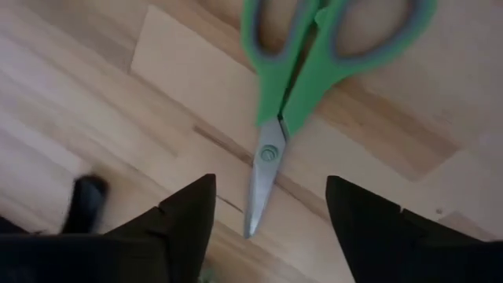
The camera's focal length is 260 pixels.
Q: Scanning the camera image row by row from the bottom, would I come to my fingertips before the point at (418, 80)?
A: yes
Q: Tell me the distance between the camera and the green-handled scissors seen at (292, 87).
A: 132 mm
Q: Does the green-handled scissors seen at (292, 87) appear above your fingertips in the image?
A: yes
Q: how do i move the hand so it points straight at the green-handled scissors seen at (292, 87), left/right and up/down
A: right: 10 mm / up: 38 mm
